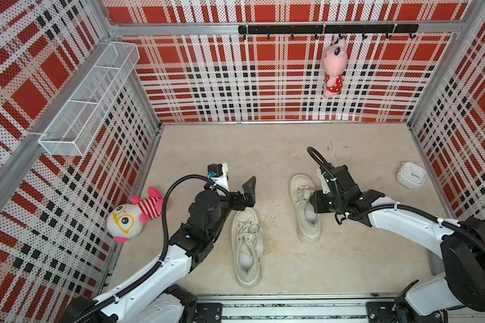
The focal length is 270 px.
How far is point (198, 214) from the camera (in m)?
0.58
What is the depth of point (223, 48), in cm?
99.4
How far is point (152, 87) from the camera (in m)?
1.13
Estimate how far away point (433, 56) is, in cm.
101.7
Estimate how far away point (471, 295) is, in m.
0.45
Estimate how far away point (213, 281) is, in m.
0.81
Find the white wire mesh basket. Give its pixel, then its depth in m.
(71, 133), 0.696 m
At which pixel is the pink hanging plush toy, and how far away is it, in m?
(334, 60), 0.927 m
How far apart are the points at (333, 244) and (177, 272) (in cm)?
51.9
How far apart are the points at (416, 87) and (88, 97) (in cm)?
118.8
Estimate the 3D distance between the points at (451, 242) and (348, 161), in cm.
66.5
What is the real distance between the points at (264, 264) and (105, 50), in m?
0.84
